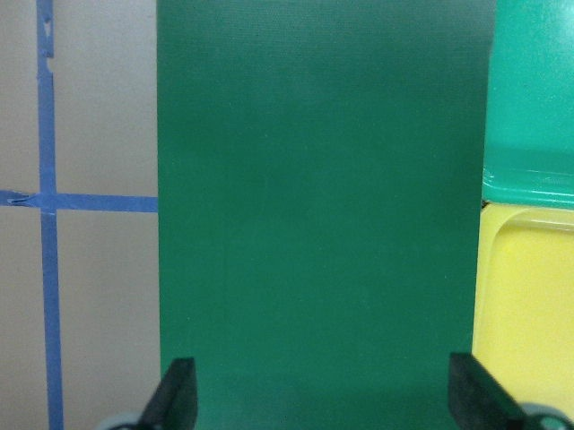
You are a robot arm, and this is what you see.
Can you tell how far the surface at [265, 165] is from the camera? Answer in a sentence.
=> I'd estimate 189 mm.
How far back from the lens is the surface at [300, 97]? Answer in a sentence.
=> I'd say 186 mm.
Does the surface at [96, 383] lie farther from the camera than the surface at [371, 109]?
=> Yes.
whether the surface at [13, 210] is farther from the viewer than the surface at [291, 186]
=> Yes.
